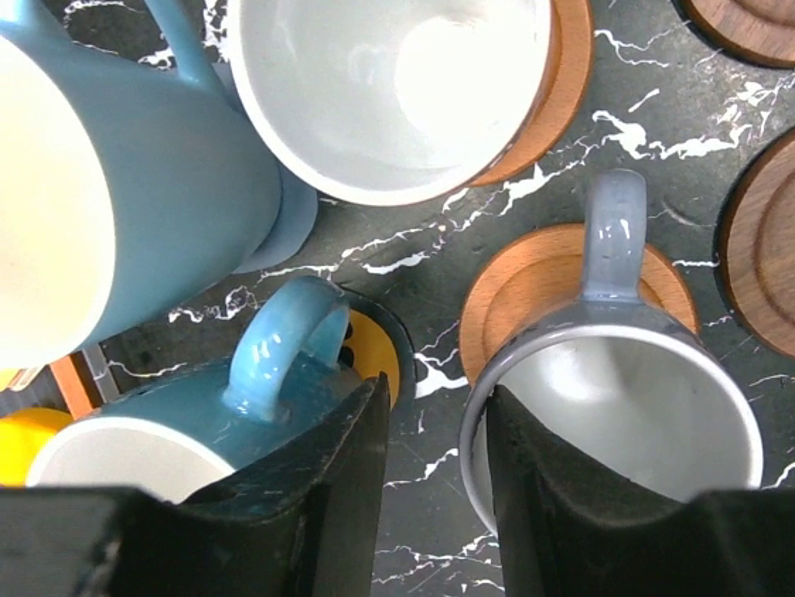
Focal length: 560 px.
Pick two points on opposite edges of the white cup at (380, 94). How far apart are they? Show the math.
Physical size ≈ 6.4 cm
Edges: (239, 94), (536, 94)
Size in pixels = 536 - 239 = 297 px
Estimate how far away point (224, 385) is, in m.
0.160
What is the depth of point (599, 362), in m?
0.186
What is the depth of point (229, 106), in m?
0.192
